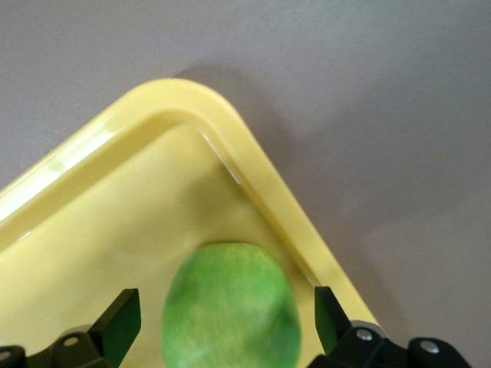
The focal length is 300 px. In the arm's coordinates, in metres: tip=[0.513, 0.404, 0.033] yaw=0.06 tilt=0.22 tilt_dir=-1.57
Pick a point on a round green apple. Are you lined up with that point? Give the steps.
Round green apple: at (230, 307)
Spot straight below the gripper: (227, 293)
Error right in the image ≈ 0.004 m
Error up in the image ≈ 0.011 m, after correcting for the viewing angle (in raw pixels, the point is below the landing spot)
Image right, in the arm's axes = (cos(yaw), sin(yaw)) = (cos(0.06), sin(0.06)) = (0.998, 0.060)
Image up, in the arm's axes = (-sin(yaw), cos(yaw)) = (-0.060, 0.998)
Move = error right * image right + error up * image up = 0.004 * (0.998, 0.060) + 0.011 * (-0.060, 0.998) = (0.003, 0.011) m
New position = tip + move = (0.513, 0.404) + (0.003, 0.011) = (0.516, 0.415) m
Distance to move = sqrt(0.003^2 + 0.011^2) = 0.011 m
Lined up (within 0.02 m)? 0.011 < 0.02, so yes
